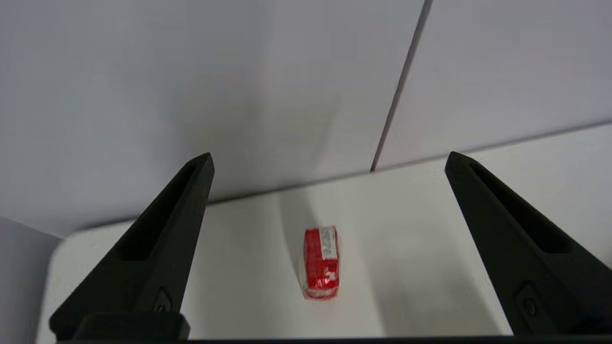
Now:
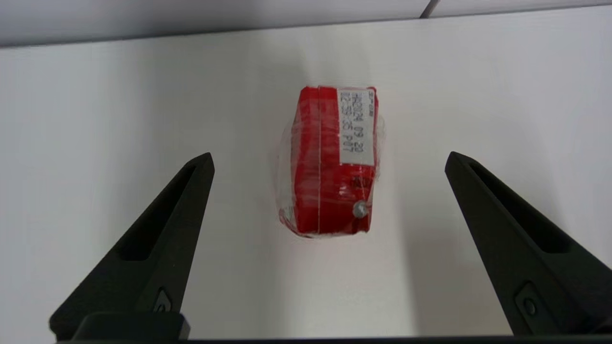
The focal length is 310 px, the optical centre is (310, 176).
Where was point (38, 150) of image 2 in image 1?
hidden
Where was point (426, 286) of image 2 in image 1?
[395, 330]
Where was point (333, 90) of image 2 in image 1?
[317, 229]
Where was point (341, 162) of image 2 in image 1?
[323, 258]
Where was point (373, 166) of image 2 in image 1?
[337, 259]
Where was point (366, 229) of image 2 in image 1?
[337, 286]
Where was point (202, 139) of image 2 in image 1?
[256, 255]
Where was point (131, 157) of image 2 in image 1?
[219, 269]
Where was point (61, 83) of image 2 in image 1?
hidden
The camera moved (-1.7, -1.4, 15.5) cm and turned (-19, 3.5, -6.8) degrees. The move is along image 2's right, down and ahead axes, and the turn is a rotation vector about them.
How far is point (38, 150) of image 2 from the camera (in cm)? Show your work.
In image 1: hidden, so can't triangulate
Depth by eye ~ 17.6 cm
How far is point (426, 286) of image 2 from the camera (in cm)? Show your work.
In image 1: (395, 330)
Lens distortion: small
With the camera's turn undone = (395, 330) rotated by (19, -3.5, 6.8) degrees = (357, 222)
Shift in x = 357 - 426 = -69 px
Pixels from centre = 357 - 310 = 47 px
Depth = (focal length * move right - pixels from centre * move ahead) / shift = (310 * (-1.7) - 47 * 15.5) / (-69) = (-527 - 728.5) / (-69) = -1255.5 / (-69) = 18.2 cm
